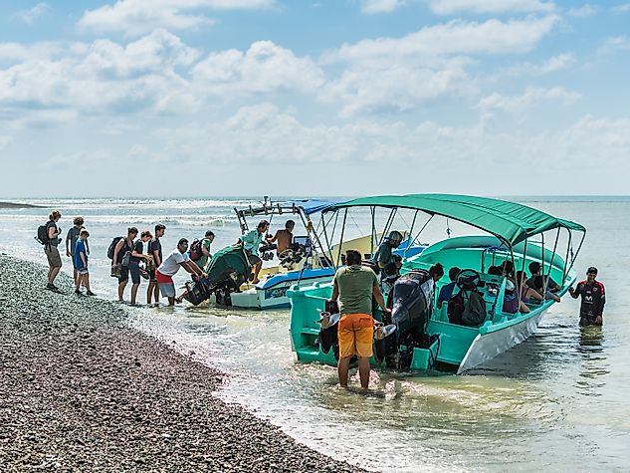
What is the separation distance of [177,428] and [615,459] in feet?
12.7

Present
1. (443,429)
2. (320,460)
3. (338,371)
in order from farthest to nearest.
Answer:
(338,371) → (443,429) → (320,460)

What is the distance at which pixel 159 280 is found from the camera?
15.3m

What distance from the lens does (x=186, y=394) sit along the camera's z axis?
8.47 m

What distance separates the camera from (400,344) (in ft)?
33.5

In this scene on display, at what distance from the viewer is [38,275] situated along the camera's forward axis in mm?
18265

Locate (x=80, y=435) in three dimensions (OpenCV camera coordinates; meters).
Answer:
(-1.93, 1.64, 6.62)

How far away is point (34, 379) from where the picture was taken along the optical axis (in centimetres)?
833

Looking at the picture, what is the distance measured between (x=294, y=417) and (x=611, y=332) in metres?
8.19

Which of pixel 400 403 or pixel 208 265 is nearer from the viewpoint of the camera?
pixel 400 403

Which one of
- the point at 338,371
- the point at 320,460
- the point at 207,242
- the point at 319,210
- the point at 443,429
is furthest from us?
the point at 207,242

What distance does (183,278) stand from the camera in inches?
809

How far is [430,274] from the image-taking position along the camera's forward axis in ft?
35.8

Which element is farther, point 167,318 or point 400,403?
point 167,318

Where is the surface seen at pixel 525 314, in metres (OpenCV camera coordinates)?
(3.07, 1.14, 11.94)

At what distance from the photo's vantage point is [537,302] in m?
13.4

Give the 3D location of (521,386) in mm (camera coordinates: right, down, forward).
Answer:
(2517, 1837, 9975)

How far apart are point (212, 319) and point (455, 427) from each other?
7207 mm

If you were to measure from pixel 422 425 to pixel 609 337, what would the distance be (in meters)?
7.02

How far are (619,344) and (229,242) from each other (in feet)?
73.7

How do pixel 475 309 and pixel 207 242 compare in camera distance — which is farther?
pixel 207 242

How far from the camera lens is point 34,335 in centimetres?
1093

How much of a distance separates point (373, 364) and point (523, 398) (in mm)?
1961
